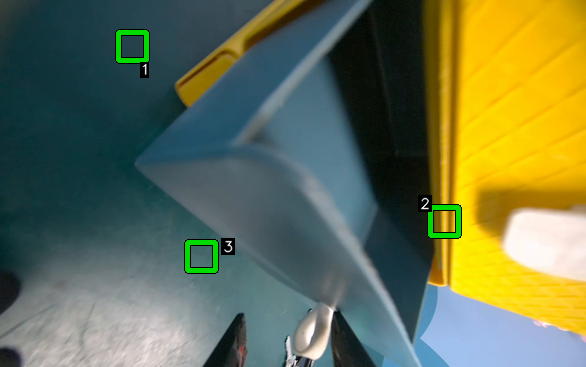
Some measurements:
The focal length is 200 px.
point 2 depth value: 10.2 cm
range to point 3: 16.3 cm
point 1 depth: 11.9 cm
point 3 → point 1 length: 13.6 cm
